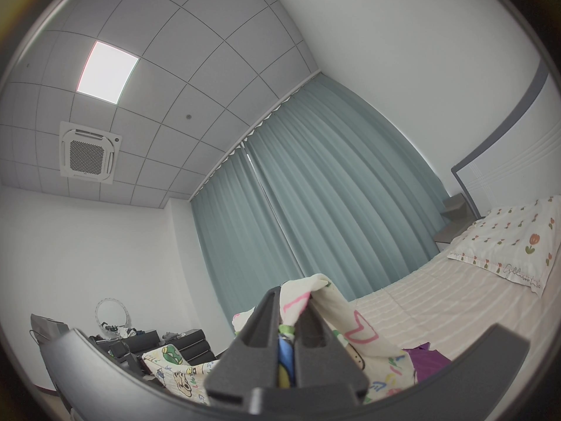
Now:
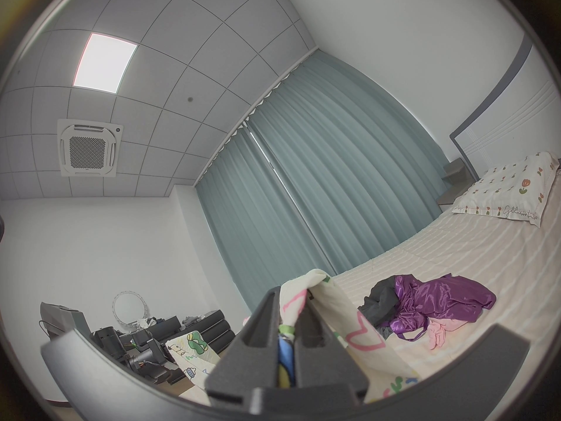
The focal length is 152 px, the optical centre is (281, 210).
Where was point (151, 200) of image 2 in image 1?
[146, 210]
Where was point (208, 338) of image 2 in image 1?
[187, 356]
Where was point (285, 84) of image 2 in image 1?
[284, 107]
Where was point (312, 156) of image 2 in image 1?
[304, 184]
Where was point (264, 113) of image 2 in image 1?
[262, 135]
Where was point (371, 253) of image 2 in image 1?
[359, 291]
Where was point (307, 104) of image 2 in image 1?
[304, 129]
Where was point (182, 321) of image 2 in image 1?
[162, 336]
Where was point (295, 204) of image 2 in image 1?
[283, 232]
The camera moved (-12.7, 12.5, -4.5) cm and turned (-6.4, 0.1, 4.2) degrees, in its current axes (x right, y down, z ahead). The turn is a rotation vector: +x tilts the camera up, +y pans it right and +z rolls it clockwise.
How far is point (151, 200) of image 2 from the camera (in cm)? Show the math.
Same point in image 1: (146, 210)
Lens distortion: too large to triangulate
Depth by eye ~ 243.6 cm
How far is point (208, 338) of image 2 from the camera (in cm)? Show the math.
Same point in image 1: (187, 356)
Lens distortion: too large to triangulate
Depth by eye ~ 156.6 cm
